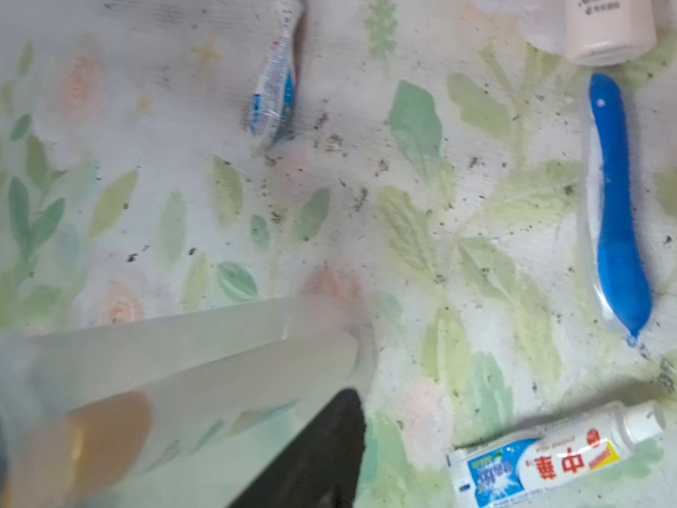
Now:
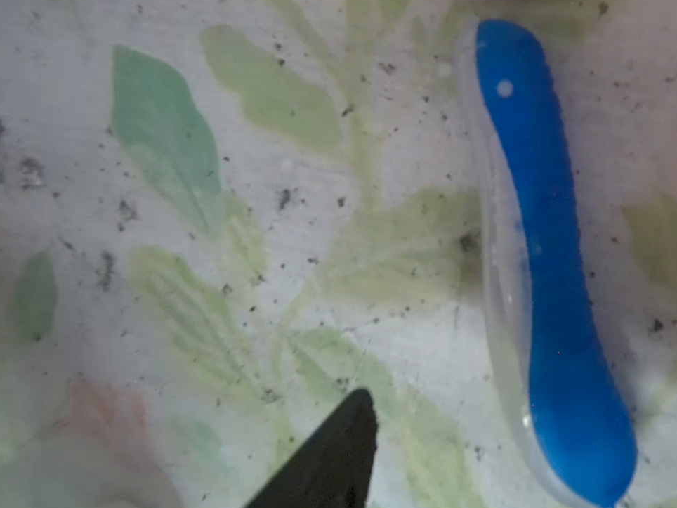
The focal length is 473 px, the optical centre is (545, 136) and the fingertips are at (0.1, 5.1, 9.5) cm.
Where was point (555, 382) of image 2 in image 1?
[610, 254]
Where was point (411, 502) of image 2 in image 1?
[513, 353]
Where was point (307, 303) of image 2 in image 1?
[473, 222]
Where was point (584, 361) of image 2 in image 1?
[628, 246]
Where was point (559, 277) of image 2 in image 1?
[618, 195]
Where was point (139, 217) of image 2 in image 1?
[389, 169]
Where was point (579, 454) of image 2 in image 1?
[620, 297]
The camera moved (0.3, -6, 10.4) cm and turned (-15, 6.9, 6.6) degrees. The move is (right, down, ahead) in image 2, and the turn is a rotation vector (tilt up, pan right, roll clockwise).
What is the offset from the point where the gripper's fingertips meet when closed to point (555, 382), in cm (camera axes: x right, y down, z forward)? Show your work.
Same point in image 1: (610, 254)
Lens distortion: small
Corrected for the turn = (610, 254) rotated by (15, -6.9, -6.6) degrees = (557, 123)
Parallax in y = 123 − 382 = -259 px
Pixels from centre = 123 − 136 = -13 px
Depth = (focal length × move down − pixels from centre × move ahead) ÷ parallax = (473 × (-6) − (-13) × 10.4) ÷ (-259) = (-2838 − (-135.2)) ÷ (-259) = -2702.8 ÷ (-259) = 10.4 cm
Right of the camera ≈ 0.2 cm
Down from the camera ≈ 5.0 cm
From the fingertips = (right, down, depth) − fingertips = (0.2, 5.0, 10.4) − (0.1, 5.1, 9.5) = (0.1, -0.1, 0.9) cm
Is that point where the fingertips would close? maybe
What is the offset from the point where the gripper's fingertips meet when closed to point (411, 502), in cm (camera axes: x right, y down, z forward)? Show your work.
Same point in image 1: (513, 353)
Lens distortion: small
Corrected for the turn = (513, 353) rotated by (15, -6.9, -6.6) degrees = (477, 223)
Parallax in y = 223 − 502 = -279 px
Pixels from centre = 223 − 136 = 87 px
Depth = (focal length × move down − pixels from centre × move ahead) ÷ parallax = (473 × (-6) − 87 × 10.4) ÷ (-279) = (-2838 − 904.8) ÷ (-279) = -3742.8 ÷ (-279) = 13.4 cm
Right of the camera ≈ -3.8 cm
Down from the camera ≈ 9.7 cm
From the fingertips = (right, down, depth) − fingertips = (-3.8, 9.7, 13.4) − (0.1, 5.1, 9.5) = (-3.9, 4.6, 3.9) cm
Is that point where the fingertips would close? no
